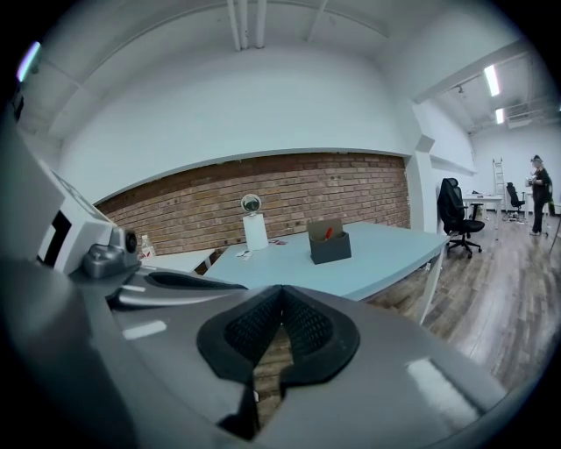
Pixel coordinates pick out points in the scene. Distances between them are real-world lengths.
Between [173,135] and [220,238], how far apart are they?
91.1 cm

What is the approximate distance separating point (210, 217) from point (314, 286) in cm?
92.7

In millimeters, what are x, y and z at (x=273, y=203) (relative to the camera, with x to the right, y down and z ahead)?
(-71, -154, 1035)

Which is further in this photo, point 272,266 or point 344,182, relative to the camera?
point 344,182

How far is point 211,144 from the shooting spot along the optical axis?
805 millimetres

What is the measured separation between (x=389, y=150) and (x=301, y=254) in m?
1.395

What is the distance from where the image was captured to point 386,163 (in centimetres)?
116.4

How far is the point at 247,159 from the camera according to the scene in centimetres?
97.4

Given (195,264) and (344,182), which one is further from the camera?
(344,182)

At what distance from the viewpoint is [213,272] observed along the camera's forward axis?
542 millimetres

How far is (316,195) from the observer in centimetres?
108.0

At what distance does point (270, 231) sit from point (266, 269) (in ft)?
1.790

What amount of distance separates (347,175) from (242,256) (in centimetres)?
110.3

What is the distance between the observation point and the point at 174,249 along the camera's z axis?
3.102 feet

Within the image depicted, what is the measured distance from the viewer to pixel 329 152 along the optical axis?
103.0 cm

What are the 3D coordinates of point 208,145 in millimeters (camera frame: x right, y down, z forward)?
(-532, -558, 802)

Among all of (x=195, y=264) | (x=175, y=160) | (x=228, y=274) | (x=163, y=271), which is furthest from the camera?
(x=175, y=160)

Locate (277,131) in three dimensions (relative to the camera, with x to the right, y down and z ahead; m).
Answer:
(-0.034, -0.667, 0.863)

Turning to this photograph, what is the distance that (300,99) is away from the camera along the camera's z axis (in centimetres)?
85.9

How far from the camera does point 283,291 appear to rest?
0.103 m

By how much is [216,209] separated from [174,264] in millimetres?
503

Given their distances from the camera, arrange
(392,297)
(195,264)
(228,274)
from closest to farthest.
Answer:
1. (228,274)
2. (195,264)
3. (392,297)
